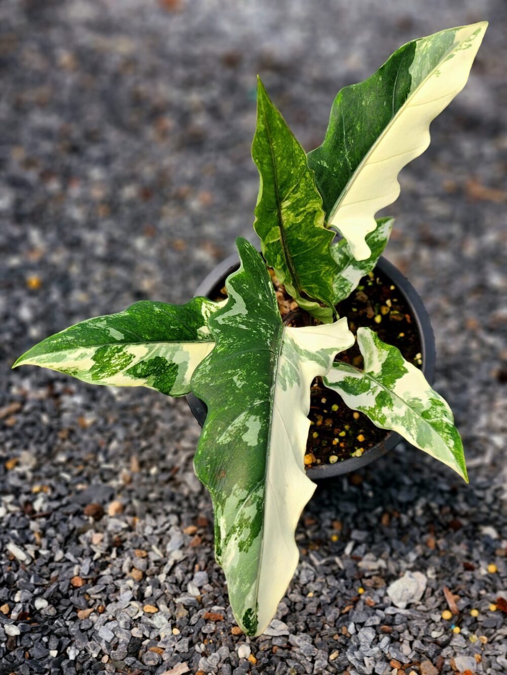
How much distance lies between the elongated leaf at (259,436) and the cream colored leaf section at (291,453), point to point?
1.7 centimeters.
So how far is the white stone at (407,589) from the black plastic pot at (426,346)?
14.6 centimeters.
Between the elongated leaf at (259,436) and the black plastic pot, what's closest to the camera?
The elongated leaf.
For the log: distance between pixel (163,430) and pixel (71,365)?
19.3 centimeters.
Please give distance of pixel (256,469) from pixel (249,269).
10.2 centimeters.
